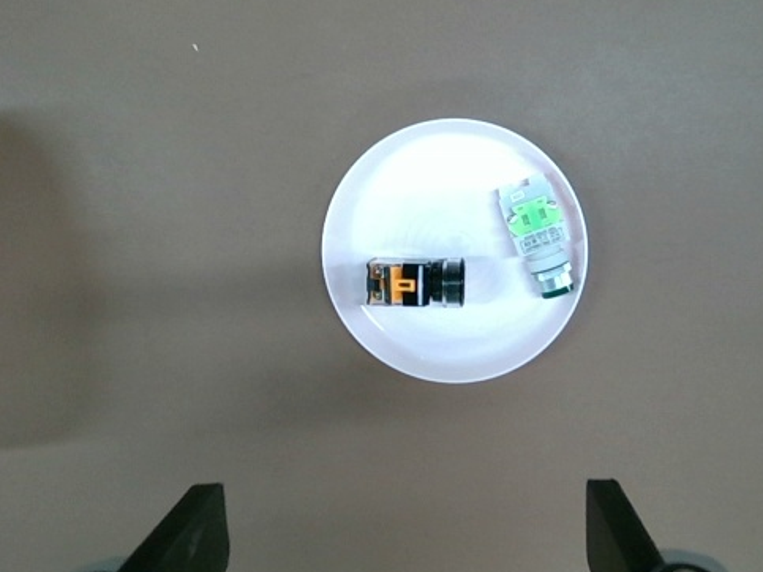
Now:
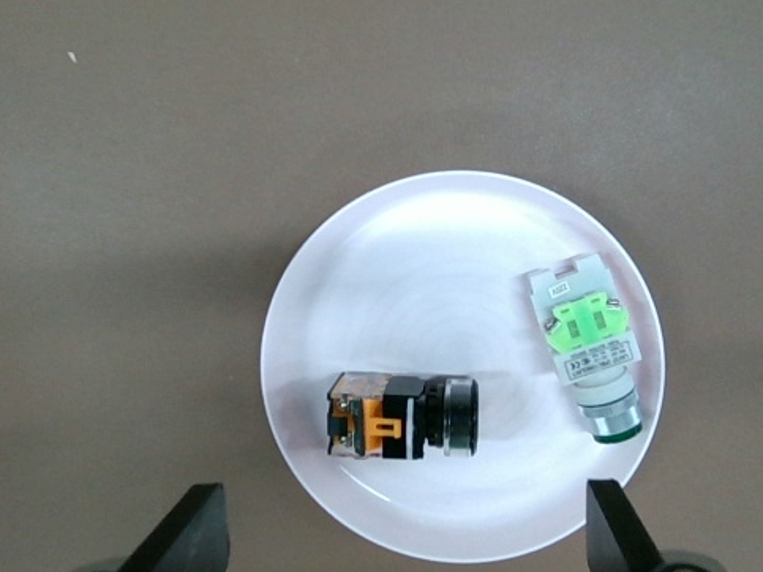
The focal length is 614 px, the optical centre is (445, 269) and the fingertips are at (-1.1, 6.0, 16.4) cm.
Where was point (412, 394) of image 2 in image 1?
[422, 263]
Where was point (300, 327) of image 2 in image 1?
[347, 227]
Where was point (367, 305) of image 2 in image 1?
[391, 212]
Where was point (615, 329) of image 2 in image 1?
[552, 220]
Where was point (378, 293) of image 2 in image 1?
[398, 203]
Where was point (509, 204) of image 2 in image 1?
[487, 142]
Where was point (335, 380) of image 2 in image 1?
[371, 260]
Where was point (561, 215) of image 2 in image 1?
[520, 149]
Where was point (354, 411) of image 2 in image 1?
[384, 275]
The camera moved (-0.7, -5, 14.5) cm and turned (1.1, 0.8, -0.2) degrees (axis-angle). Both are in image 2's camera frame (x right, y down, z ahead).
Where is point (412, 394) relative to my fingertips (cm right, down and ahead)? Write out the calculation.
In image 1: (422, 263)
Lens distortion: small
Corrected for the turn = (422, 263) rotated by (-1.1, -0.8, 0.2) degrees = (413, 275)
Shift in y = 275 - 394 = -119 px
Pixels from centre = 275 - 269 = 6 px
Depth = (focal length * move down - pixels from centre * move ahead) / shift = (614 * (-5) - 6 * 14.5) / (-119) = (-3070 - 87) / (-119) = -3157 / (-119) = 26.5 cm
Right of the camera = (x - centre x) * depth / focal length = (412 - 445) * 26.5 / 614 = -1.4 cm
Down from the camera = (y - centre y) * depth / focal length = (394 - 269) * 26.5 / 614 = 5.4 cm
Offset = (right, down, depth) - fingertips = (-1.4, 5.4, 26.5) - (-1.1, 6.0, 16.4) = (-0.3, -0.6, 10.1) cm
Between the fingers? no
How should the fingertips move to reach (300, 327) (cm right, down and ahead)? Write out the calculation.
In image 1: (347, 227)
Lens distortion: small
Corrected for the turn = (347, 227) rotated by (-1.1, -0.8, 0.2) degrees = (338, 238)
Shift in y = 238 - 327 = -89 px
Pixels from centre = 238 - 269 = -31 px
Depth = (focal length * move down - pixels from centre * move ahead) / shift = (614 * (-5) - (-31) * 14.5) / (-89) = (-3070 - (-449.5)) / (-89) = -2620.5 / (-89) = 29.4 cm
Right of the camera = (x - centre x) * depth / focal length = (300 - 445) * 29.4 / 614 = -6.9 cm
Down from the camera = (y - centre y) * depth / focal length = (327 - 269) * 29.4 / 614 = 2.8 cm
Offset = (right, down, depth) - fingertips = (-6.9, 2.8, 29.4) - (-1.1, 6.0, 16.4) = (-5.8, -3.2, 13.0) cm
Between the fingers? no
